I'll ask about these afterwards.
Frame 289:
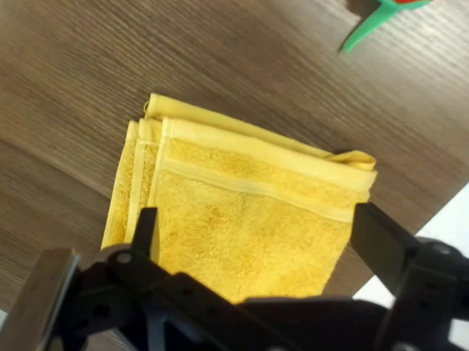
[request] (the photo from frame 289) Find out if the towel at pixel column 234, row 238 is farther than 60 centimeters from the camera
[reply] No
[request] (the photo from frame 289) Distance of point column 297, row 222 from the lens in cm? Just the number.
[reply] 28.1
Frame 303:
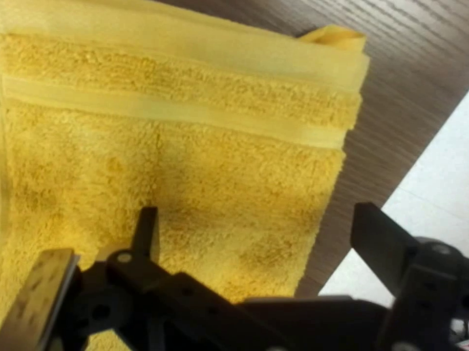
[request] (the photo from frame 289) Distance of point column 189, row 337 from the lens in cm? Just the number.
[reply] 8.2
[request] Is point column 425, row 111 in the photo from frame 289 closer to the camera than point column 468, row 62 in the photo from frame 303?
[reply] No
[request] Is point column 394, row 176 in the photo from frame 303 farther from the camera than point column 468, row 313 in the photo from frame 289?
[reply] Yes
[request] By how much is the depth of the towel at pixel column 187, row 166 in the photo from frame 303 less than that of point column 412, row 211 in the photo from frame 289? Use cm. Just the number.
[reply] 12.7
